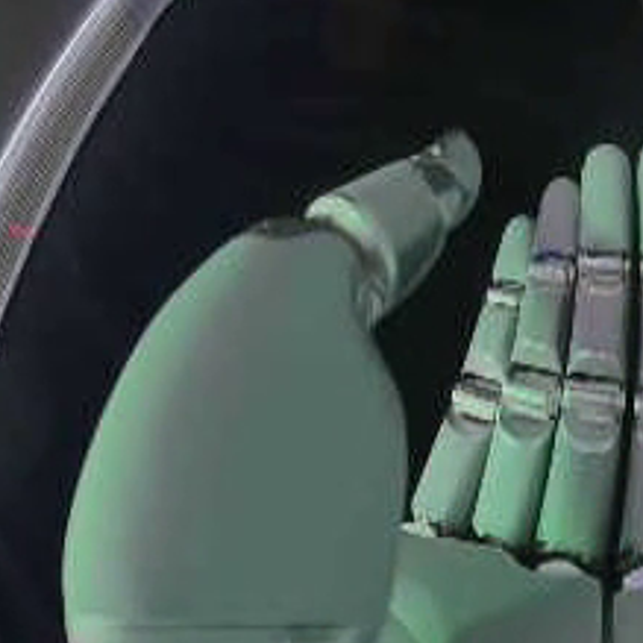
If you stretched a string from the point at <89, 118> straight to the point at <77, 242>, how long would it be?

457 millimetres

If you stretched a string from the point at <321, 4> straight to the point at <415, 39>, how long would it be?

384 millimetres

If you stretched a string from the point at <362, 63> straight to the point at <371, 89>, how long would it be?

88 millimetres

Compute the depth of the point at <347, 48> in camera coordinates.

896 millimetres

